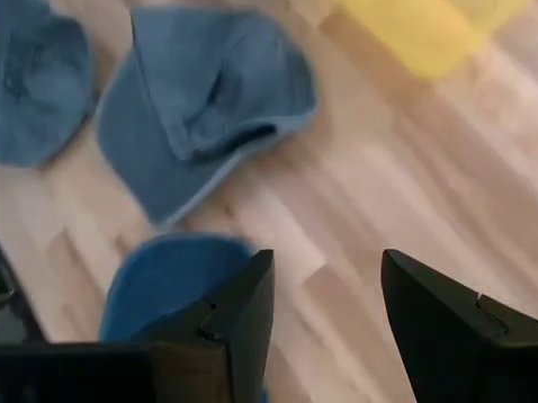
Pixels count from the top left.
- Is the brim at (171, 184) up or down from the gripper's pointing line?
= down
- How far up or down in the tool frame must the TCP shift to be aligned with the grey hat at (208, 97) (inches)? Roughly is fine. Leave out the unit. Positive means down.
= -1
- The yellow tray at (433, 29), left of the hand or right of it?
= right
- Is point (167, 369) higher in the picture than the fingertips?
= No
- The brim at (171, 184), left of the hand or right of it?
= left
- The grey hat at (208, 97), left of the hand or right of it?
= left
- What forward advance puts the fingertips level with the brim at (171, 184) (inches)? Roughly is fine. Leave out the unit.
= 10
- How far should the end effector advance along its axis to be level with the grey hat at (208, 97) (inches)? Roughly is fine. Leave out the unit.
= 11
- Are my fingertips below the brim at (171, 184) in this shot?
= Yes
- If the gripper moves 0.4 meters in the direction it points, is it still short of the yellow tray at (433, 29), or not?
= No
